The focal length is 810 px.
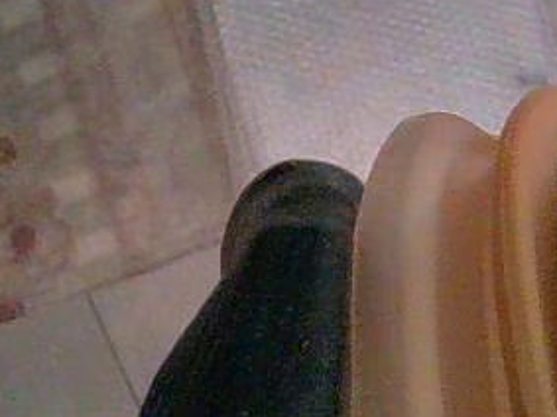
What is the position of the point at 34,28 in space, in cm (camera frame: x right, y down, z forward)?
(-20.2, -15.2, 69.7)

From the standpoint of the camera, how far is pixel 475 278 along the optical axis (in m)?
0.075

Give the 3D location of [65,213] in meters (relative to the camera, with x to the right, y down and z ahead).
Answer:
(-0.172, 0.003, 0.693)

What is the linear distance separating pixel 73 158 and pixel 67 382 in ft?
0.604

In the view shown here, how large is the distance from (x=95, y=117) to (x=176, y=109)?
2.65 inches

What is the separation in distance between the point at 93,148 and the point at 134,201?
0.185ft

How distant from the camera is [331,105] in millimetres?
665

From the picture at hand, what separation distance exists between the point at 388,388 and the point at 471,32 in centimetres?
62.6

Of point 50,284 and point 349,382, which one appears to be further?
point 50,284

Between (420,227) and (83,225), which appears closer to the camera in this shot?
(420,227)

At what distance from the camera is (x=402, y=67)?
25.92 inches

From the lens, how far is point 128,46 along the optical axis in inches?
27.04

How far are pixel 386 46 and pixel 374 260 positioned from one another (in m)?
0.605

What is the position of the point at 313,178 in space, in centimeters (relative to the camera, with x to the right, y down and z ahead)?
(0.4, -0.3, 8.7)

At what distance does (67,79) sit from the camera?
27.28 inches

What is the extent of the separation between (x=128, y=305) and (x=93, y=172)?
0.115 metres

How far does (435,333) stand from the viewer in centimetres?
7.1

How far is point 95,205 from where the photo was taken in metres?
0.690

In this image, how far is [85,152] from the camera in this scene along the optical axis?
2.268 ft

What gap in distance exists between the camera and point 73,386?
2.277 feet
